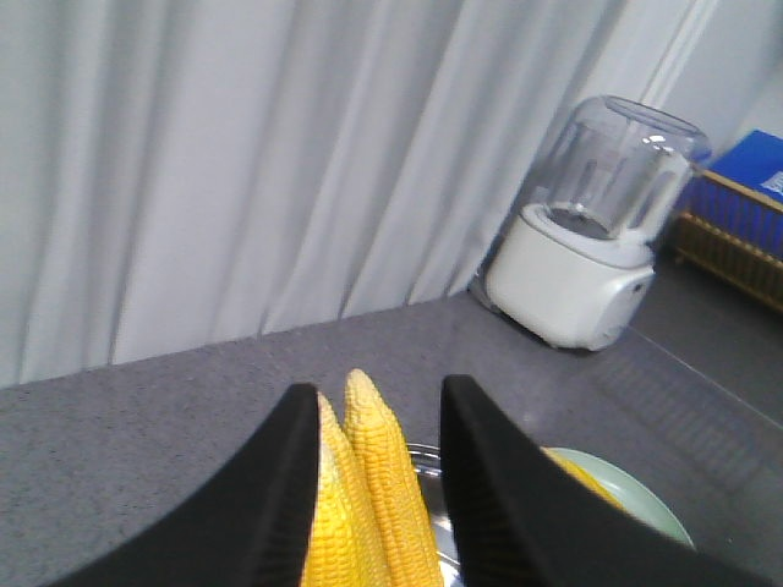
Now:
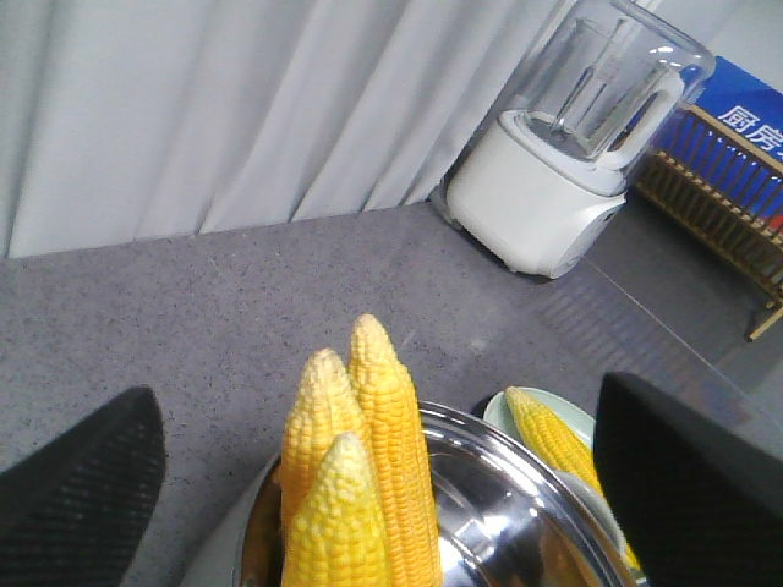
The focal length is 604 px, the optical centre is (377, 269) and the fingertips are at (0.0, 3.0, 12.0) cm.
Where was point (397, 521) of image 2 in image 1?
[393, 537]
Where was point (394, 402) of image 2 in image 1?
[380, 437]
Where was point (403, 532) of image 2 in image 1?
[399, 547]
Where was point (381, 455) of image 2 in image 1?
[373, 480]
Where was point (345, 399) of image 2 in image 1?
[330, 428]
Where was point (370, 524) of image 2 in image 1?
[337, 508]
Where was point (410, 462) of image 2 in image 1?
[399, 487]
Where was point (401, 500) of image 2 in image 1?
[394, 519]
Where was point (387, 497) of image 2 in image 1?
[382, 515]
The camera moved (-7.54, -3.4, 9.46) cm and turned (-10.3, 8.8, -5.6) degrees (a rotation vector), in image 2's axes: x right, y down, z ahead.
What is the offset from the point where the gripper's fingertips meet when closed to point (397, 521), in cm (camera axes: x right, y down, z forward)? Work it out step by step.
Match in image 1: (393, 537)
Lens distortion: small
Without the rotation = (393, 537) rotated by (10.3, -8.8, 5.6) degrees = (282, 413)
Shift in x = 282 - 397 = -115 px
Pixels from centre = 282 - 377 = -95 px
Depth = (focal length * move right - pixels from centre * move ahead) / shift = (604 * (-7.54) - (-95) * 9.46) / (-115) = (-4554.16 - (-898.7)) / (-115) = -3655.46 / (-115) = 31.8 cm
Right of the camera = (x - centre x) * depth / focal length = (397 - 377) * 31.8 / 604 = 1.1 cm
Down from the camera = (y - centre y) * depth / focal length = (521 - 269) * 31.8 / 604 = 13.3 cm
Offset = (right, down, depth) - fingertips = (1.1, 13.3, 31.8) - (0.0, 3.0, 12.0) = (1.1, 10.3, 19.8) cm
Between the fingers? no
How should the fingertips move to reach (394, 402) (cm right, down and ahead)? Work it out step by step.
Match in image 1: (380, 437)
Lens distortion: small
Without the rotation = (380, 437) rotated by (10.3, -8.8, 5.6) degrees = (277, 321)
Shift in x = 277 - 394 = -117 px
Pixels from centre = 277 - 377 = -100 px
Depth = (focal length * move right - pixels from centre * move ahead) / shift = (604 * (-7.54) - (-100) * 9.46) / (-117) = (-4554.16 - (-946)) / (-117) = -3608.16 / (-117) = 30.8 cm
Right of the camera = (x - centre x) * depth / focal length = (394 - 377) * 30.8 / 604 = 0.9 cm
Down from the camera = (y - centre y) * depth / focal length = (402 - 269) * 30.8 / 604 = 6.8 cm
Offset = (right, down, depth) - fingertips = (0.9, 6.8, 30.8) - (0.0, 3.0, 12.0) = (0.9, 3.8, 18.8) cm
Between the fingers? no
